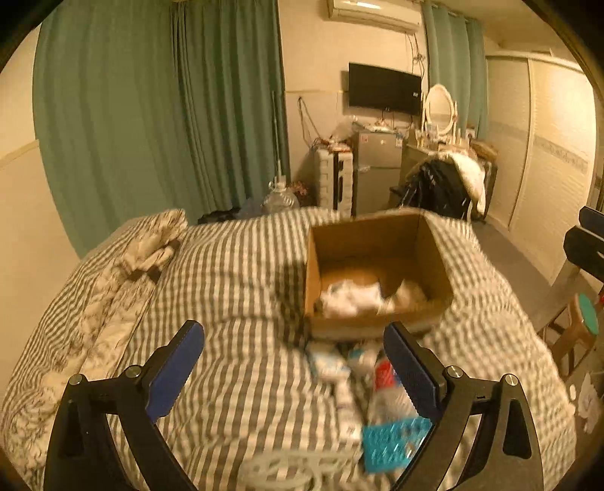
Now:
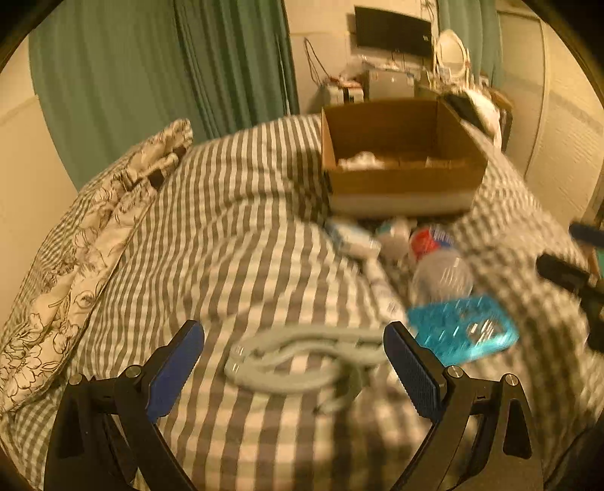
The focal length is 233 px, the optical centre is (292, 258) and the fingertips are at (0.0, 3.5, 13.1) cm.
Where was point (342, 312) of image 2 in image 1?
[312, 438]
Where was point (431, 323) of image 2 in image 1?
[379, 439]
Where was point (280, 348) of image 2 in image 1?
[270, 464]
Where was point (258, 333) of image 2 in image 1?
[255, 454]
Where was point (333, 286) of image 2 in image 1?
[307, 417]
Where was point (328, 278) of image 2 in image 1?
[304, 408]
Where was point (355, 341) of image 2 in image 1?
[318, 460]
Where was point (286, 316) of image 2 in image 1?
[273, 442]
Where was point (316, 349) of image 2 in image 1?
[292, 464]
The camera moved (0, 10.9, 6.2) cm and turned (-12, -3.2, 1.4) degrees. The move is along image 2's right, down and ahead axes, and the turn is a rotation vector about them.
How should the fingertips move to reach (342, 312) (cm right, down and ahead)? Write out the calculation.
Match in image 1: (312, 438)
Lens distortion: too large to triangulate
Depth by eye ≈ 16.8 cm
Right of the camera ≈ 3.7 cm
Down from the camera ≈ 4.1 cm
From the fingertips = (right, down, depth) - fingertips = (3.7, 4.1, 16.8) - (0.0, 3.5, 13.1) = (3.7, 0.6, 3.7) cm
Between the fingers? no
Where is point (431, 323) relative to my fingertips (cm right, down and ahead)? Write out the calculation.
Match in image 1: (379, 439)
Lens distortion: too large to triangulate
Depth by eye ≈ 16.3 cm
Right of the camera ≈ 11.5 cm
Down from the camera ≈ 5.4 cm
From the fingertips = (right, down, depth) - fingertips = (11.5, 5.4, 16.3) - (0.0, 3.5, 13.1) = (11.5, 1.9, 3.2) cm
Between the fingers? no
